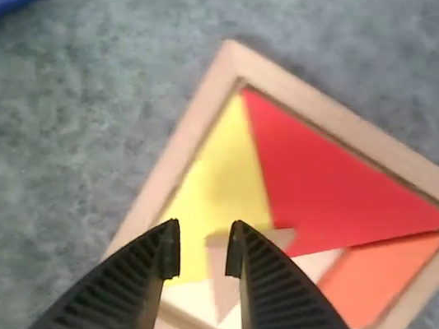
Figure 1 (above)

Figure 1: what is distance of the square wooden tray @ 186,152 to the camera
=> 5.9 inches.
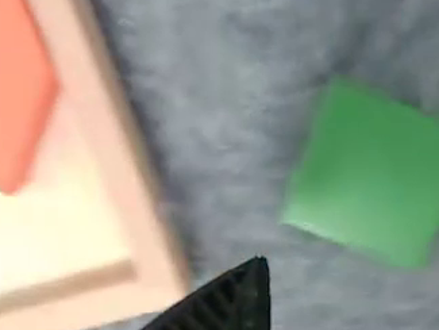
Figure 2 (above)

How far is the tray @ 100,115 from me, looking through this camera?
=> 5.9 inches.
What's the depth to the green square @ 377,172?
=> 5.3 inches.
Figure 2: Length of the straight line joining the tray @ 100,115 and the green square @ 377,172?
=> 2.6 inches.
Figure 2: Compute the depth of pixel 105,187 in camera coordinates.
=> 6.1 inches.
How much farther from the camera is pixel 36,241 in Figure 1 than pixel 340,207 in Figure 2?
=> 0.9 inches.
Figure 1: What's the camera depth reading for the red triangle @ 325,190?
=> 5.7 inches.
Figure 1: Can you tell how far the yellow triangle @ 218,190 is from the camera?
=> 5.9 inches.
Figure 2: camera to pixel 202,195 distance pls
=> 6.2 inches.
